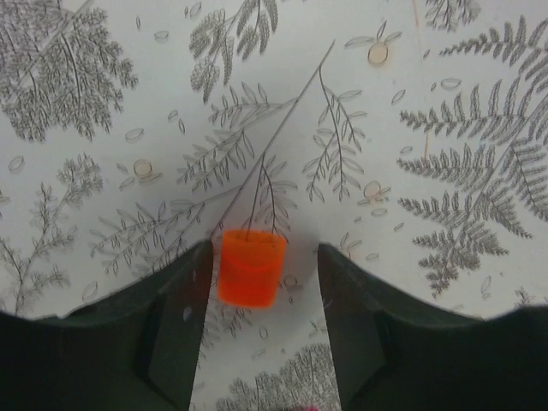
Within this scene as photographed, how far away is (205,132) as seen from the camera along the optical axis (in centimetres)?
13.8

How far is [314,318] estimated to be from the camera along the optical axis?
0.535 ft

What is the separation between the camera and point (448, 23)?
0.132 m

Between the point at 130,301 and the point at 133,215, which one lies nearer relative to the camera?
the point at 130,301

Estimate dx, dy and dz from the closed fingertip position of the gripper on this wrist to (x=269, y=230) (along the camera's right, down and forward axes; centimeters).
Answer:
(0.2, -0.8, 0.1)

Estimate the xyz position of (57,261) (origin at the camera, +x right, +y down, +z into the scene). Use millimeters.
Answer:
(-94, 24, 150)

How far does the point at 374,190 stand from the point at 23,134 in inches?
5.86

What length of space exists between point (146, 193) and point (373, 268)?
0.108 metres

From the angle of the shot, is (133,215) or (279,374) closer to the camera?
(133,215)

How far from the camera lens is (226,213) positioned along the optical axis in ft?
0.484

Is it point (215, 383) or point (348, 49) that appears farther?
point (215, 383)

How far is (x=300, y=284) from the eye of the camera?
15.8cm

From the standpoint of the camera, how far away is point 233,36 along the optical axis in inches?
5.10

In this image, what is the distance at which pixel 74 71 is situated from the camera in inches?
5.12

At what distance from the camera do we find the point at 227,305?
15.9cm

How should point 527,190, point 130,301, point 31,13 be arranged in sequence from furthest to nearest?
1. point 527,190
2. point 31,13
3. point 130,301

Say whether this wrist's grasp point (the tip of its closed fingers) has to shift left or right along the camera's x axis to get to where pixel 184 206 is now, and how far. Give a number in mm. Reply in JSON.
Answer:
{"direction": "left", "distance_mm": 35}

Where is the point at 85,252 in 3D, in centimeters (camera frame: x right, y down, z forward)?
(-8.2, 1.9, 14.9)

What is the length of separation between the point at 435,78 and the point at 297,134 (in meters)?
0.061

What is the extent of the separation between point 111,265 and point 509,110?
187 mm

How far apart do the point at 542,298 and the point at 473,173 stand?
7.9 centimetres

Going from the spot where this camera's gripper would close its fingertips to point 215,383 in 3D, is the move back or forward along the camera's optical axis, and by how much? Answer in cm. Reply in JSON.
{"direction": "forward", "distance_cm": 2.1}

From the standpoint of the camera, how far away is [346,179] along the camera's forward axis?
146 millimetres

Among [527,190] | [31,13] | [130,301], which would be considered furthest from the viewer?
[527,190]

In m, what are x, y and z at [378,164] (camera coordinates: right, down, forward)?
(0.048, -0.019, 0.145)

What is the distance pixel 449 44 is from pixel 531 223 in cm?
9.1

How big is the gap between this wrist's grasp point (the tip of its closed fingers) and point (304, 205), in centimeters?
2.6
